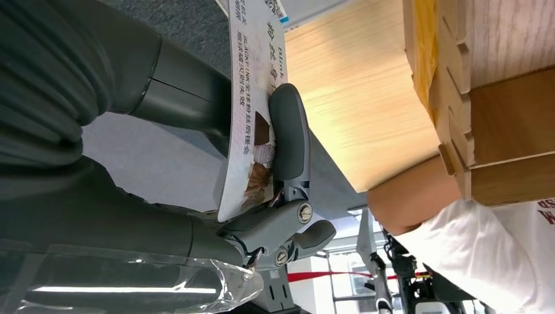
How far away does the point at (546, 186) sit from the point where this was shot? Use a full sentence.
Judging by eye, the point at (546, 186) is 164 millimetres from the camera.
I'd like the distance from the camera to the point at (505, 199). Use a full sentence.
The camera is separated from the point at (505, 199) by 170 millimetres.
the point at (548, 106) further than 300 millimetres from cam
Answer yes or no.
no
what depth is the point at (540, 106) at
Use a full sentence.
In this image, the depth of the point at (540, 106) is roughly 160 millimetres.
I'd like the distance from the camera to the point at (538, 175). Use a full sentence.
The depth at the point at (538, 175) is 166 millimetres.
